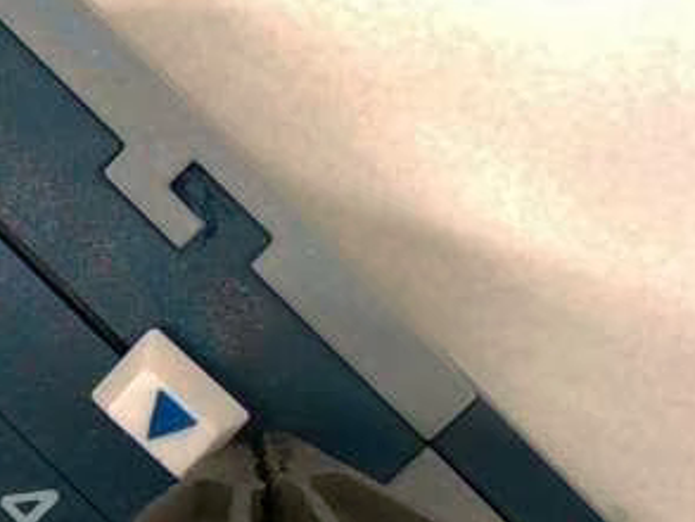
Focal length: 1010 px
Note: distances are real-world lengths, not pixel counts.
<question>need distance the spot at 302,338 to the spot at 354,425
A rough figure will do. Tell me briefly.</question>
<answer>About 15 mm.</answer>
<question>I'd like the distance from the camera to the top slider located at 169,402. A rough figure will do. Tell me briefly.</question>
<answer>Close to 138 mm.</answer>
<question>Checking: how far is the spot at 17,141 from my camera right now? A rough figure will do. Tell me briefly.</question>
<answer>It's about 144 mm away.</answer>
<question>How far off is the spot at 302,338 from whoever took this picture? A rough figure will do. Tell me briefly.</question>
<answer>149 mm or so.</answer>
